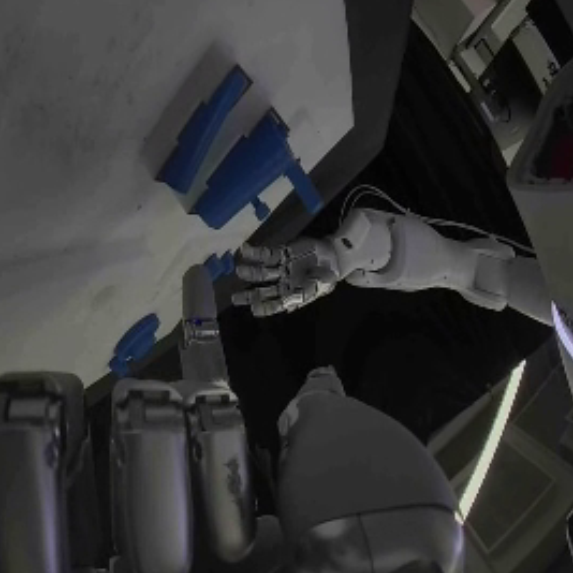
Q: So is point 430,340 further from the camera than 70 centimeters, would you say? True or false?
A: true
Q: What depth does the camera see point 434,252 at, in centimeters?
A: approximately 51.6 centimeters
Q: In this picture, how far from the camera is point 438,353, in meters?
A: approximately 1.224 meters
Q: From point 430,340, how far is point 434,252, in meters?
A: approximately 0.822 meters
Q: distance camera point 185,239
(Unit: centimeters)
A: approximately 23.8 centimeters
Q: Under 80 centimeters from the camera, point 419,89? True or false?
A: false
